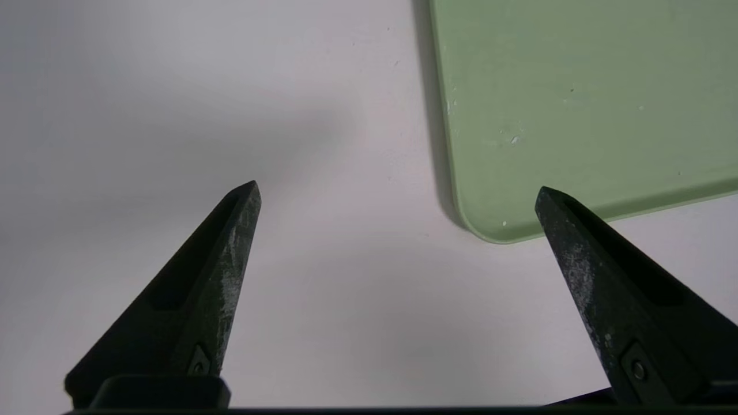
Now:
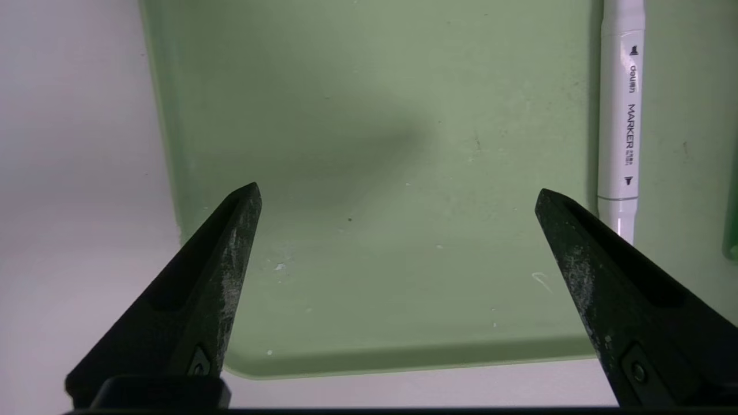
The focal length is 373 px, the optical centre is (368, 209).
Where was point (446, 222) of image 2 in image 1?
[645, 87]
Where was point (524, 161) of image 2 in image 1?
[706, 27]
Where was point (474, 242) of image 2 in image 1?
[666, 103]
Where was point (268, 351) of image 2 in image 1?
[503, 223]
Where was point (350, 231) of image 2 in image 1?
[571, 101]
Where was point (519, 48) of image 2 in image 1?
out of view
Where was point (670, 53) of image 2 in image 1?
out of view
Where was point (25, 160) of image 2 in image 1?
[281, 56]
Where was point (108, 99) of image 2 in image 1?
out of view
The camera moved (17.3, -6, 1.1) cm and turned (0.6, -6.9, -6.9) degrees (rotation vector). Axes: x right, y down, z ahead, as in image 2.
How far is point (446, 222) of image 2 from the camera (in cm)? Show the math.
In image 1: (645, 87)
Lens distortion: small
With the camera's turn undone = (645, 87) rotated by (-0.6, 6.9, 6.9) degrees = (735, 119)
Shift in x = 735 - 446 = 289 px
Pixels from centre = 735 - 368 = 367 px
Depth = (focal length × move right - pixels from centre × move ahead) / shift = (373 × 17.3 - 367 × 1.1) / 289 = (6452.9 - 403.7) / 289 = 6049.2 / 289 = 20.9 cm
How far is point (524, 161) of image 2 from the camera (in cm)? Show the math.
In image 1: (706, 27)
Lens distortion: small
With the camera's turn undone = (706, 27) rotated by (-0.6, 6.9, 6.9) degrees = (819, 58)
Shift in x = 819 - 524 = 295 px
Pixels from centre = 819 - 368 = 451 px
Depth = (focal length × move right - pixels from centre × move ahead) / shift = (373 × 17.3 - 451 × 1.1) / 295 = (6452.9 - 496.1) / 295 = 5956.8 / 295 = 20.2 cm
